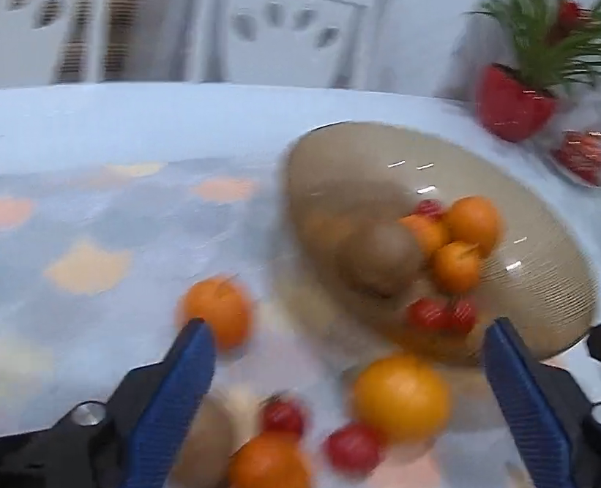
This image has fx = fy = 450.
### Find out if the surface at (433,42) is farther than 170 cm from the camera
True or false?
false

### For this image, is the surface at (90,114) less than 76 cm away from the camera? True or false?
true

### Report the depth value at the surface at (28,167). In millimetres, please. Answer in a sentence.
The estimated depth of the surface at (28,167) from the camera is 351 mm.

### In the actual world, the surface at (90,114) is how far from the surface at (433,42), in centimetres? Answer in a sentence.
The surface at (90,114) and the surface at (433,42) are 64.4 cm apart.

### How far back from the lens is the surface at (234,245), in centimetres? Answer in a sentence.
The range from the camera to the surface at (234,245) is 33.9 cm.

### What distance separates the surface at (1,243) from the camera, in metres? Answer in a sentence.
The surface at (1,243) has a depth from the camera of 0.265 m.

